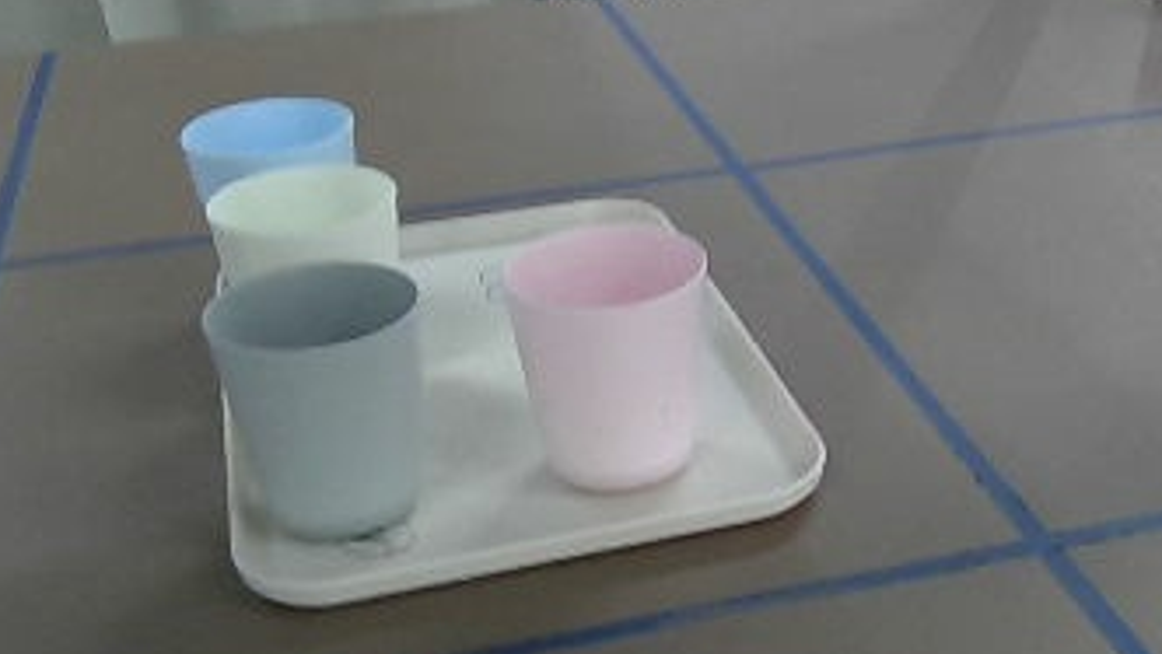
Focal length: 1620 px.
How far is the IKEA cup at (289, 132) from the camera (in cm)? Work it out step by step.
Physical size ≈ 7.8 cm
Edge pixels: (185, 161), (351, 116)
Size in pixels = √((351 - 185)² + (161 - 116)²) = 172 px
Distance = focal length × physical size / size in pixels = 1620 × 7.8 / 172 = 73.5 cm
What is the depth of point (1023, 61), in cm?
108.0
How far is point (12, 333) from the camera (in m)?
0.76
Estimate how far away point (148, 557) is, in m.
0.59
